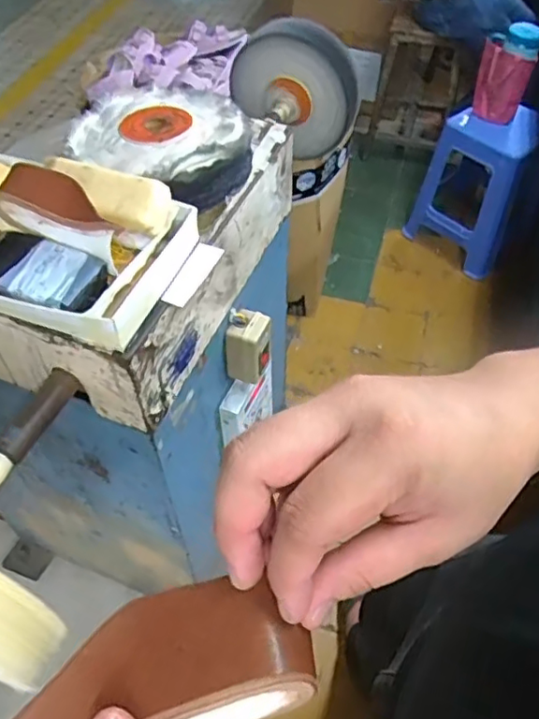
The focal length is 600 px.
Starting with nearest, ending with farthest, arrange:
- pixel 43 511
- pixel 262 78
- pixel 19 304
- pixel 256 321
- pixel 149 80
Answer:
1. pixel 19 304
2. pixel 256 321
3. pixel 262 78
4. pixel 43 511
5. pixel 149 80

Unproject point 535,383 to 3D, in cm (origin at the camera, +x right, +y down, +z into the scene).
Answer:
(13.5, 1.2, 30.0)

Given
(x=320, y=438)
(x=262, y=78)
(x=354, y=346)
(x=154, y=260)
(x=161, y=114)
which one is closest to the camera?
(x=320, y=438)

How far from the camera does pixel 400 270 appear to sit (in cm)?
219.5

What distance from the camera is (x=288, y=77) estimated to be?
1.021 meters

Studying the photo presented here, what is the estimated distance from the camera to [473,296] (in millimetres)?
2118

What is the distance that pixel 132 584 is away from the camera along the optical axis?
1.381 m

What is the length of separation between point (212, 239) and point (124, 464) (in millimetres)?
332

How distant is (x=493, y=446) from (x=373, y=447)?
5.8 cm

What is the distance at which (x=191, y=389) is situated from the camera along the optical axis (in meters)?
0.797

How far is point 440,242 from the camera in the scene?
7.282ft

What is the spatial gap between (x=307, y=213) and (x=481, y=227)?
74.3 cm

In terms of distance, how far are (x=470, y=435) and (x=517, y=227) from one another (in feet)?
5.093

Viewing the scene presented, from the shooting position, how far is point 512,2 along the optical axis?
216.2 cm

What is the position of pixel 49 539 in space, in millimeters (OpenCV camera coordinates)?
(-503, 411, 1386)

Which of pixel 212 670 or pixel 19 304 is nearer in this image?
pixel 212 670

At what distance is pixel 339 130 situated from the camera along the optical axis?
44.23 inches

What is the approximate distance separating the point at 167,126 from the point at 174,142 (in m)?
0.039

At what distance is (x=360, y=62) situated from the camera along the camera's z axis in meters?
2.440

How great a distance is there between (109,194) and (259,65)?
1.814 ft

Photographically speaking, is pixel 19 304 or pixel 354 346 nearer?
pixel 19 304

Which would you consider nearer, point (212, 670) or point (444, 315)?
point (212, 670)

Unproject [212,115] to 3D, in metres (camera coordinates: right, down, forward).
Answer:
(-0.074, -0.319, 0.782)
